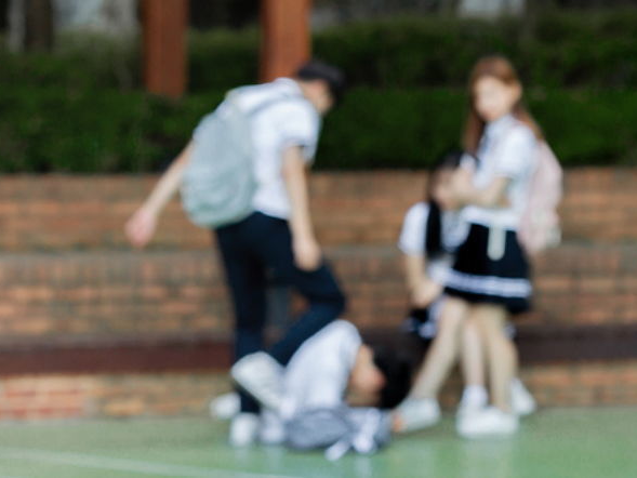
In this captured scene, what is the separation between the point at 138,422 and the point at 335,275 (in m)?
1.39

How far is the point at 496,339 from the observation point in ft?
42.8

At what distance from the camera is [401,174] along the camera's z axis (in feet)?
52.6

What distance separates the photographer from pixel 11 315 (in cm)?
1398

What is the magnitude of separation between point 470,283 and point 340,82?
1.20 metres

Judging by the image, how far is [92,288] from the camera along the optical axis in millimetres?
14098

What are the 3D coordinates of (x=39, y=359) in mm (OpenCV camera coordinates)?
(-1394, 603, 13745)

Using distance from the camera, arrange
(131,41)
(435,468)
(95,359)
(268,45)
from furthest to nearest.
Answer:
(131,41)
(268,45)
(95,359)
(435,468)

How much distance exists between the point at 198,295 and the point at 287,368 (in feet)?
6.35

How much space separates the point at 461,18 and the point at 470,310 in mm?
6978

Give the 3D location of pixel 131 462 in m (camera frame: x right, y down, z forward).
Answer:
(-0.80, 0.96, 11.82)

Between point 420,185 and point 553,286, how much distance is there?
4.80ft

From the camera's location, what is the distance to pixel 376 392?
42.6 ft

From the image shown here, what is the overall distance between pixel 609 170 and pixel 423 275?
3235mm

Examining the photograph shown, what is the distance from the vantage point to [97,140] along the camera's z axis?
52.5 ft

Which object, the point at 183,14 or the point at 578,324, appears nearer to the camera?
the point at 578,324

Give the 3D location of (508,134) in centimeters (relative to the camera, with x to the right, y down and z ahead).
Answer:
(87, -48, 1261)

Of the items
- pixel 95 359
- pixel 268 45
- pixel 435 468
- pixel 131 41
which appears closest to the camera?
pixel 435 468

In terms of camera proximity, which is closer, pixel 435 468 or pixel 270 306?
pixel 435 468

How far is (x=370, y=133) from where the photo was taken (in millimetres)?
16461

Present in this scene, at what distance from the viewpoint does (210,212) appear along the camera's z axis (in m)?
12.0

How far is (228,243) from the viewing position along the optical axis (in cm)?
1227
